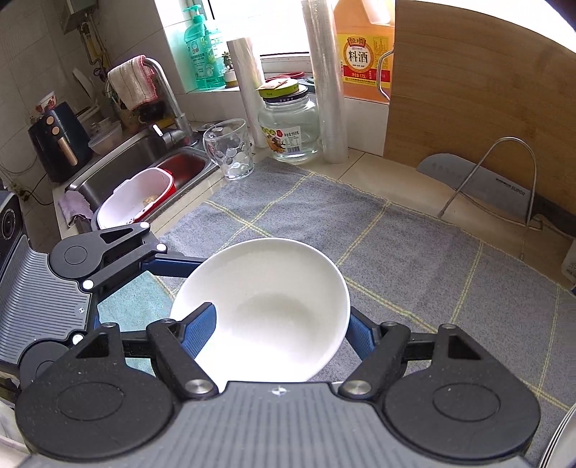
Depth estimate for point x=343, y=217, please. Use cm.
Roughly 36.8cm.

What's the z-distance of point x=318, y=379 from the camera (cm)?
Around 24.1cm.

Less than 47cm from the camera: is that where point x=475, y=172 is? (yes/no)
yes

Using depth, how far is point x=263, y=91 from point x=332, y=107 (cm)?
12.4cm

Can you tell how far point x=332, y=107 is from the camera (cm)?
The camera is 39.9cm from point x=332, y=107.

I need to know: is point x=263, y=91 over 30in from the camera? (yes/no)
no

